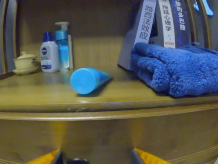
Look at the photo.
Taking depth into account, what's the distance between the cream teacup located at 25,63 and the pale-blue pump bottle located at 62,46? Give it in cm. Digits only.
12.7
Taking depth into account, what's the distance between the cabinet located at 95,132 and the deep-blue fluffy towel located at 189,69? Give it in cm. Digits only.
12.2
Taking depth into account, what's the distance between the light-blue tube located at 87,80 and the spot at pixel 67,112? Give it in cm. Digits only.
5.1
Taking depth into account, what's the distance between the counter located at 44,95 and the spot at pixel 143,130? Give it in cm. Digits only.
12.5
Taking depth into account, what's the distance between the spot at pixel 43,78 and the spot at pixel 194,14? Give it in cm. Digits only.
41.2
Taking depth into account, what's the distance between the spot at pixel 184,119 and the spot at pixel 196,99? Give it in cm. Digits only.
3.6
